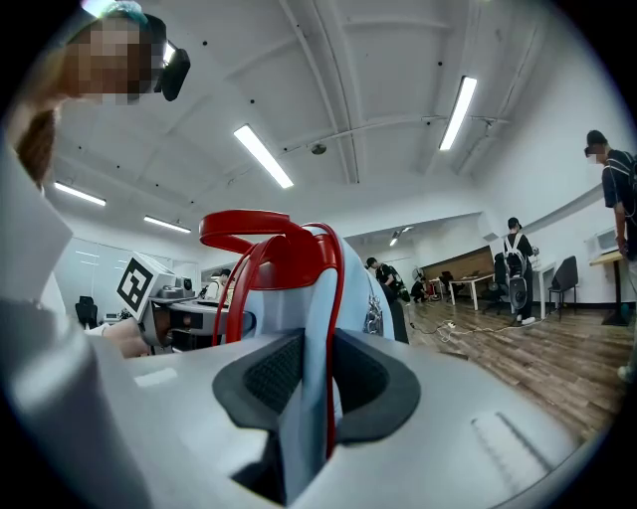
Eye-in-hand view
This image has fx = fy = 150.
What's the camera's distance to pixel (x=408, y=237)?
5.88 meters
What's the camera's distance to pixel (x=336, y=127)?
1.94 meters
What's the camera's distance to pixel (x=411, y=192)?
2.93 meters
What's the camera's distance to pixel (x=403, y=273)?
5.79 meters
